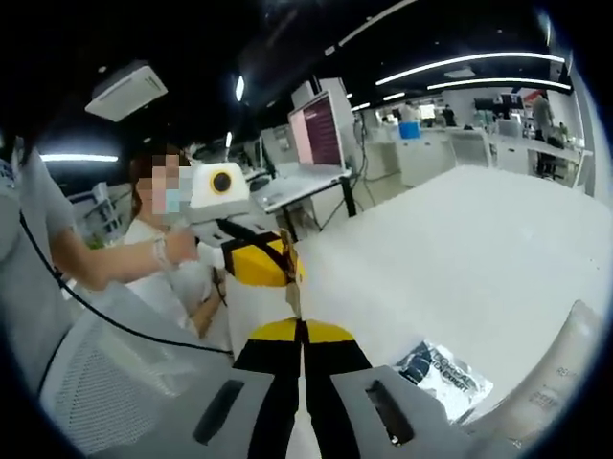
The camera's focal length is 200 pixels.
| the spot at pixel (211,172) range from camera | 0.200m |
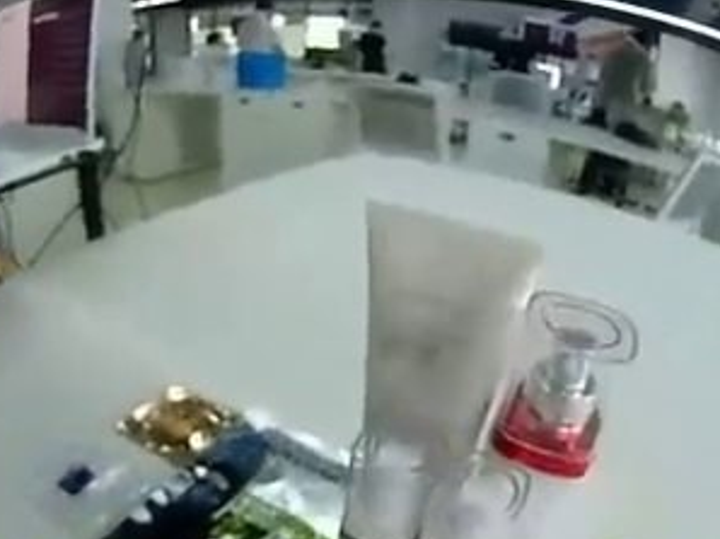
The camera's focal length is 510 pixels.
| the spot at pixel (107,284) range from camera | 0.521m |
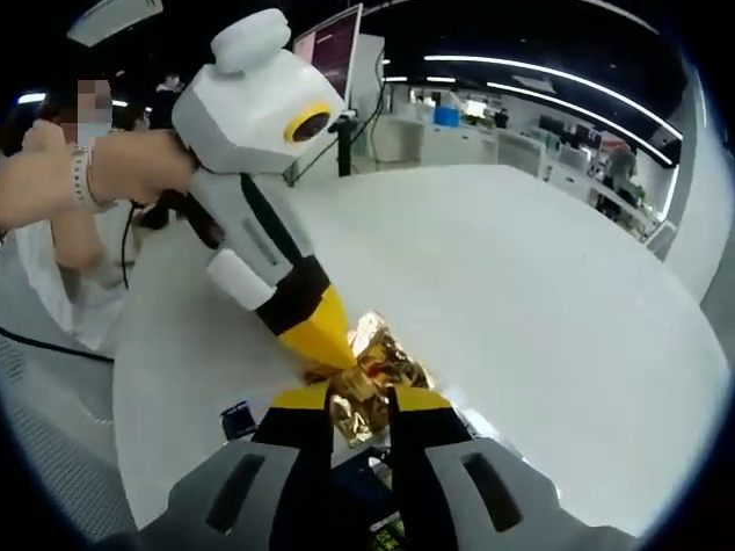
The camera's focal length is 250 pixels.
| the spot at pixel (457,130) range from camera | 2.131m |
